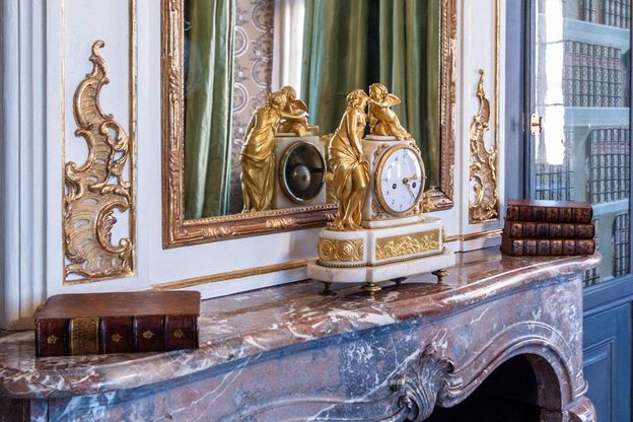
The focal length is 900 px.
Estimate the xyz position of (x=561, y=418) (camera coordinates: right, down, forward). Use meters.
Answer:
(0.70, 0.59, 2.56)

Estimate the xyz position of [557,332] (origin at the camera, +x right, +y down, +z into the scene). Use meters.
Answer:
(0.66, 0.33, 2.48)

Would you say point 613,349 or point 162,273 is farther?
point 613,349

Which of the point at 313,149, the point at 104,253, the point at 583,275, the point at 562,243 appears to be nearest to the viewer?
the point at 104,253

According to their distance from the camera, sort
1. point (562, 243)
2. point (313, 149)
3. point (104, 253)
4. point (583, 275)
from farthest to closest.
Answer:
point (583, 275) > point (562, 243) > point (313, 149) > point (104, 253)

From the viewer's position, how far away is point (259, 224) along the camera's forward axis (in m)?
1.98

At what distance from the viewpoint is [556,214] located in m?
2.48

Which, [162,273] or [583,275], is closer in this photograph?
[162,273]

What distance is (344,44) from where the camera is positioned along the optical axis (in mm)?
2172

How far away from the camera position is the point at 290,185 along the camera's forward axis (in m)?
2.06

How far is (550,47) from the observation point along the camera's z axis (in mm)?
2990

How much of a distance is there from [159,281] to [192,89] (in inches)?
15.4

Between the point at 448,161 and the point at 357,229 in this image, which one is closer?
the point at 357,229

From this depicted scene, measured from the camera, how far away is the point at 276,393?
1.71 m

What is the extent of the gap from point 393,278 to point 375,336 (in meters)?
0.16

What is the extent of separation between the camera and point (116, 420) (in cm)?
146

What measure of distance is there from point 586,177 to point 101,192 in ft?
6.78

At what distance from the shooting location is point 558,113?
3055mm

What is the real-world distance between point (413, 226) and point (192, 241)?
0.53m

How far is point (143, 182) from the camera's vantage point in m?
1.75

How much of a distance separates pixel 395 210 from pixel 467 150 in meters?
0.61

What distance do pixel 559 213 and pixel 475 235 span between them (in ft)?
0.86

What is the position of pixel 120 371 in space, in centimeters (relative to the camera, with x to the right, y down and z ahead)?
(-30, 25, 139)
